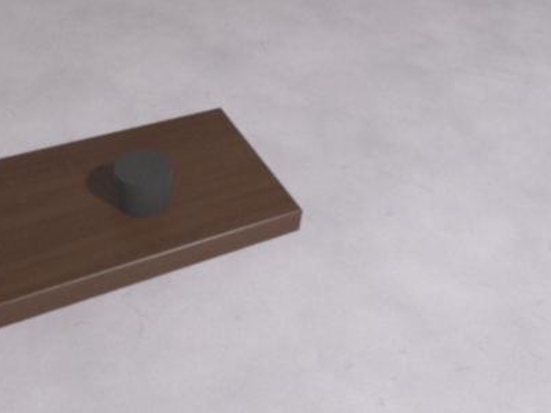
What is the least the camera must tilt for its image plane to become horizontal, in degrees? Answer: 47
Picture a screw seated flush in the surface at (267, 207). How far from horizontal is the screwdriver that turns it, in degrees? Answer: 90
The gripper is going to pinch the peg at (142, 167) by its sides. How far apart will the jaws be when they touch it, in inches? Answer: 0.8
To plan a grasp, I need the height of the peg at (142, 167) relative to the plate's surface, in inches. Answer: 0.6
